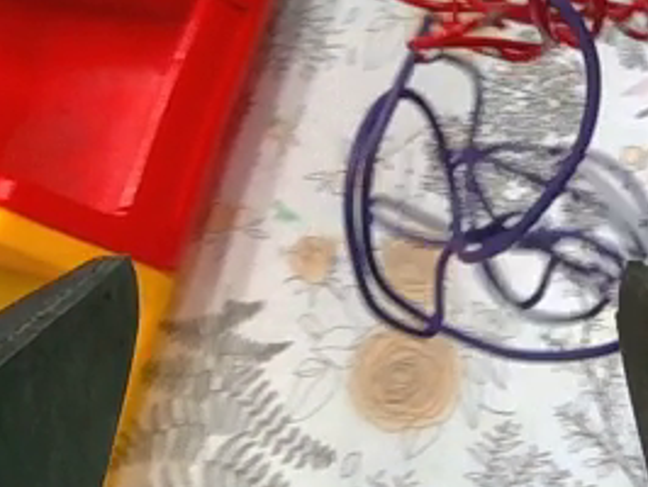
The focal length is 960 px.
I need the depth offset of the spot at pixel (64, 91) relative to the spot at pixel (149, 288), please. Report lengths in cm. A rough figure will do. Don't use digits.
Eight centimetres.
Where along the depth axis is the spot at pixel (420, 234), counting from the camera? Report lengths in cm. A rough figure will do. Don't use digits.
Thirty-six centimetres.
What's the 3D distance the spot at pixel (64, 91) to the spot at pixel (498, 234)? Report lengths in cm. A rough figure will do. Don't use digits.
Twenty centimetres.
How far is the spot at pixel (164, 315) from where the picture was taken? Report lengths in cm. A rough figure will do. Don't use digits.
Thirty-five centimetres.
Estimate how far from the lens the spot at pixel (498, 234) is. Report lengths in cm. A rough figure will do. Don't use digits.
Thirty-five centimetres.
